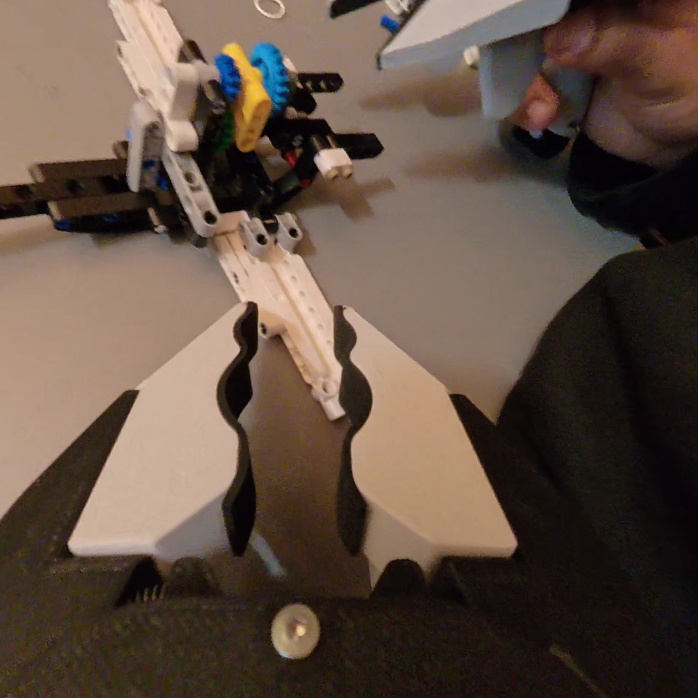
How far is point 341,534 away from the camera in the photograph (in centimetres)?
15.0

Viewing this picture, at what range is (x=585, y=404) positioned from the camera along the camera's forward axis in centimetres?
18.3

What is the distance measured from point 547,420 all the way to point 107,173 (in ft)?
0.665

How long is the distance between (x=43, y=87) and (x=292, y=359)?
0.160 metres

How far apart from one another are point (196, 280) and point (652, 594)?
0.193 metres

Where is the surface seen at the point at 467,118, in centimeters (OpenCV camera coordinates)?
(7.1, -14.6, 27.3)

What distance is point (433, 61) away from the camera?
8.61 inches

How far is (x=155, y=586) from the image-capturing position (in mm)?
60

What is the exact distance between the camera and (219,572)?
0.136 meters

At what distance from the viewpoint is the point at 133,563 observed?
5.7 cm

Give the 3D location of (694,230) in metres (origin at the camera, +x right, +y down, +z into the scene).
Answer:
(0.207, -0.073, 0.281)

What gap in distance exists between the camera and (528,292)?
243mm

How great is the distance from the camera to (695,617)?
13.7cm

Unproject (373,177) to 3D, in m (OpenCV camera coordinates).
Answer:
(0.010, -0.092, 0.225)

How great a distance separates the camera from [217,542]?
0.221 feet
